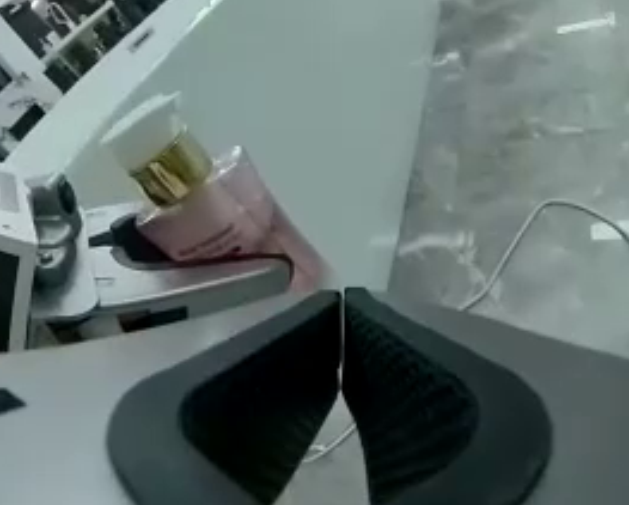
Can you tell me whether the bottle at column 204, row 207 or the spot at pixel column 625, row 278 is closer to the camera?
bottle at column 204, row 207

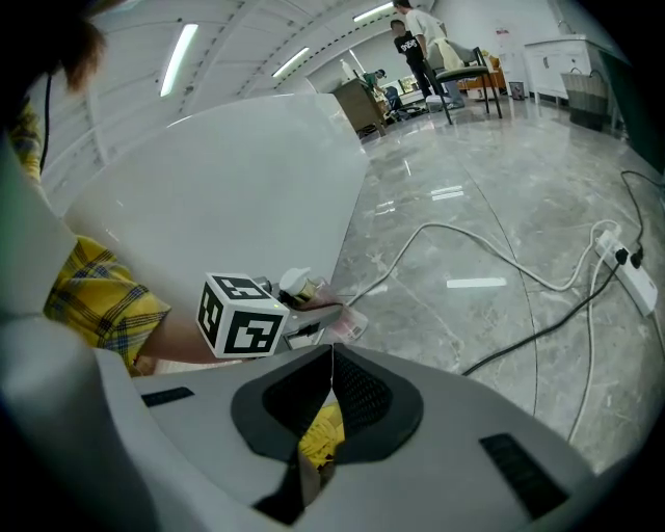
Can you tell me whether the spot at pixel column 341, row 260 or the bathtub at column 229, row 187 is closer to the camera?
bathtub at column 229, row 187

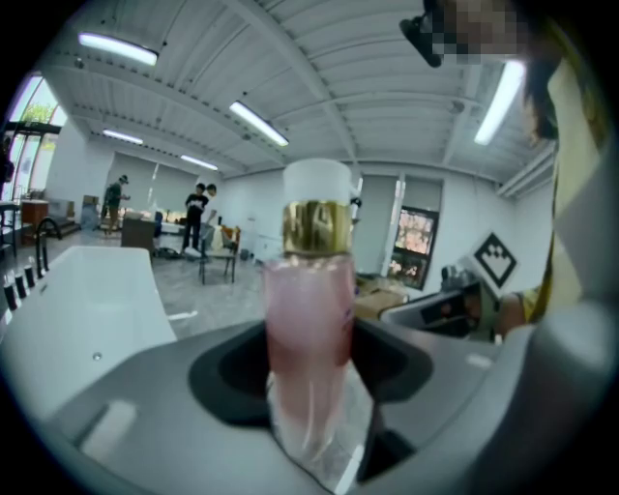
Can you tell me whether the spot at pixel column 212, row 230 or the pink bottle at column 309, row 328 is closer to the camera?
pink bottle at column 309, row 328

